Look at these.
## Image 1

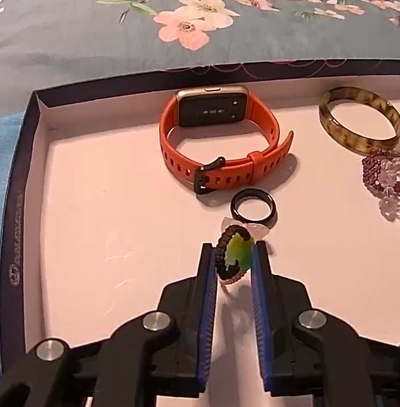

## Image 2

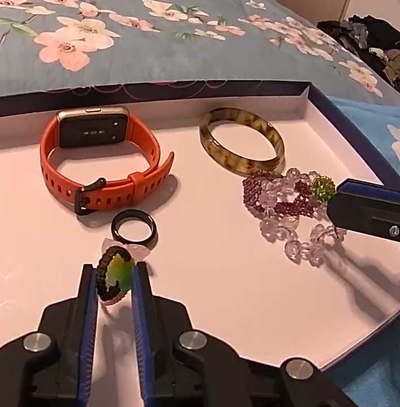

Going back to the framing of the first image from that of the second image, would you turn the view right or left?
left
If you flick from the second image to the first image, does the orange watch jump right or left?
right
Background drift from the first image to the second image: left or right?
left
